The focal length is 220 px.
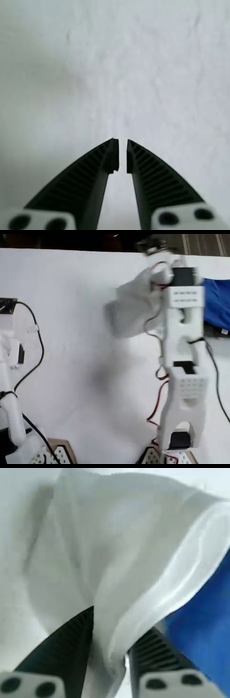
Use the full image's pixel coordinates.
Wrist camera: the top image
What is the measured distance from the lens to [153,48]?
17.2cm

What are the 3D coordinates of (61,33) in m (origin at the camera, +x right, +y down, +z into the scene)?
(-0.043, -0.066, 0.180)

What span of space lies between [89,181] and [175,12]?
0.458 feet

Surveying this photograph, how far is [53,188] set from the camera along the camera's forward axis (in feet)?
0.303

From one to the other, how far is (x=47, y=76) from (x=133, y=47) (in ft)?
0.255

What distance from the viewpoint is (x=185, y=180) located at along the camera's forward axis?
9.3cm

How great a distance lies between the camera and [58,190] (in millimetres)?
91

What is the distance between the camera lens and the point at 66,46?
0.182m

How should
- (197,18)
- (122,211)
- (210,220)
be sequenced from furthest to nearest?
(122,211) → (197,18) → (210,220)

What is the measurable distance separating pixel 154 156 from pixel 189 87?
86mm

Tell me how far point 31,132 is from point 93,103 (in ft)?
0.212

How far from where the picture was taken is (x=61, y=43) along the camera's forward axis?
18.2 cm

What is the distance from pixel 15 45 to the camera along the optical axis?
0.614 ft

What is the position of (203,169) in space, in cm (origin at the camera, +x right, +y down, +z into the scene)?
(7.9, 4.9, 19.0)

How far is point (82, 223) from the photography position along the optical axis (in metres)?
0.076

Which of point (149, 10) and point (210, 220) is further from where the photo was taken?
point (149, 10)

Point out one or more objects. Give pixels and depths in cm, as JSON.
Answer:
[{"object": "desk", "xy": [192, 72], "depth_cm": 17.2}]

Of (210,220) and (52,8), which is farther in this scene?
(52,8)
